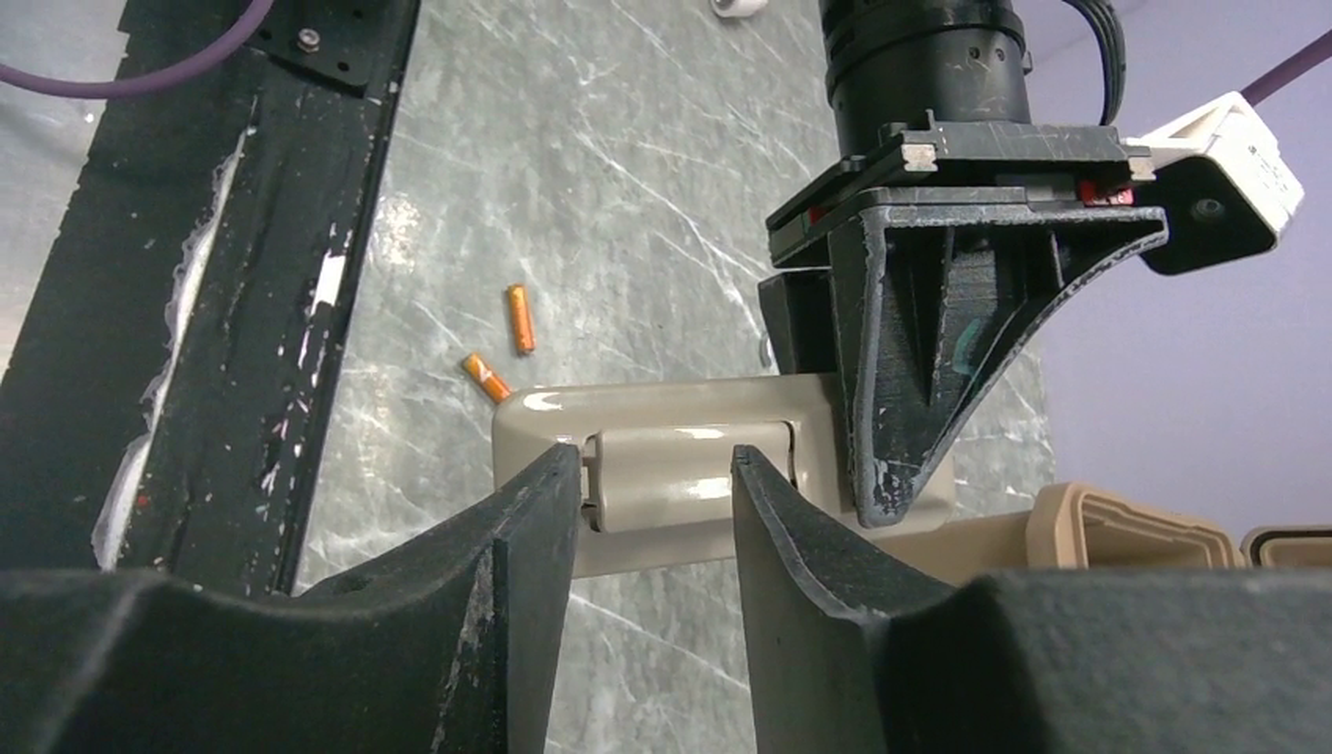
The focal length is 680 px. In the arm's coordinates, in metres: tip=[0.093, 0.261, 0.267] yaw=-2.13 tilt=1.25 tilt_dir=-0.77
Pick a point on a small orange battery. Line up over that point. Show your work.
Small orange battery: pixel (473, 362)
Where the gripper would land: (612, 472)
Offset right in the picture ≈ 0.027 m, after correcting for the viewing angle (in raw pixels, the point is left of the landing spot)
Offset up in the picture ≈ 0.103 m
Picture right, in the arm's axes = (cos(yaw), sin(yaw)) = (cos(-2.13), sin(-2.13)) = (-0.531, -0.848)
Picture up, in the arm's axes = (-sin(yaw), cos(yaw)) = (0.848, -0.531)
Move = offset right × picture right + offset up × picture up = 0.027 × (-0.531, -0.848) + 0.103 × (0.848, -0.531) = (0.073, -0.078) m
Goal = tip + move = (0.093, 0.261) + (0.073, -0.078) = (0.166, 0.183) m
Distance to move = √(0.073² + (-0.078)²) = 0.107 m
Lined up before moving (within 0.02 m)? 0.107 ≥ 0.02, so no
